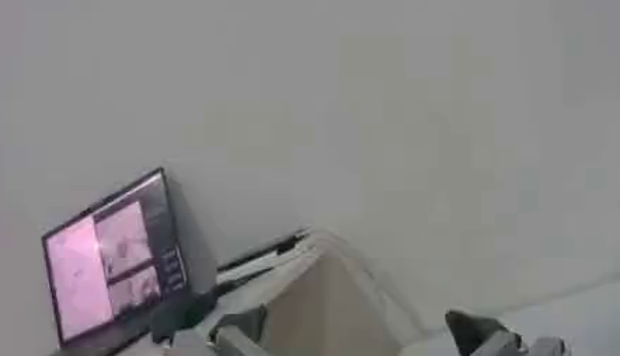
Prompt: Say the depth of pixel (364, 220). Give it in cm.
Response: The estimated depth of pixel (364, 220) from the camera is 74.0 cm.

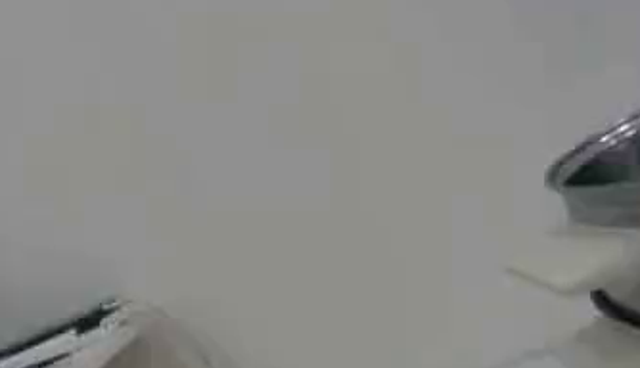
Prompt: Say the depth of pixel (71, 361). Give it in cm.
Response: The estimated depth of pixel (71, 361) from the camera is 61.2 cm.

